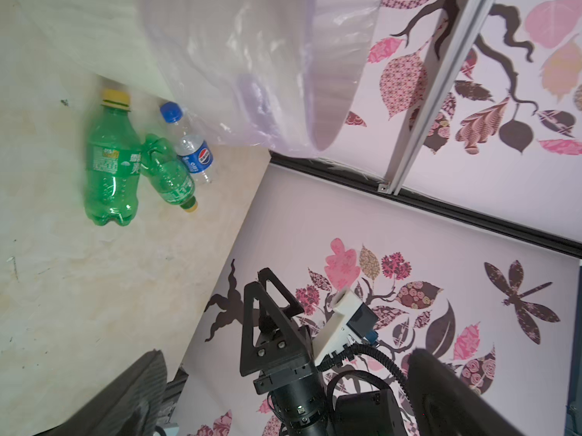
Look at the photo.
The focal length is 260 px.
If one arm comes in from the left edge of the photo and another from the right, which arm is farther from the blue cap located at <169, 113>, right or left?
Right
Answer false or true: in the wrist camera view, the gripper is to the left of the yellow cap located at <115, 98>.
False
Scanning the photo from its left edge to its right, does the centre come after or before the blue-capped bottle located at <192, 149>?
After
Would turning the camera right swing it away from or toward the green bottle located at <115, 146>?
Away from
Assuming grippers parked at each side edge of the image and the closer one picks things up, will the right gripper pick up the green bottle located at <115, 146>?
No
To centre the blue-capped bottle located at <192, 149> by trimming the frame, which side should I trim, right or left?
Right
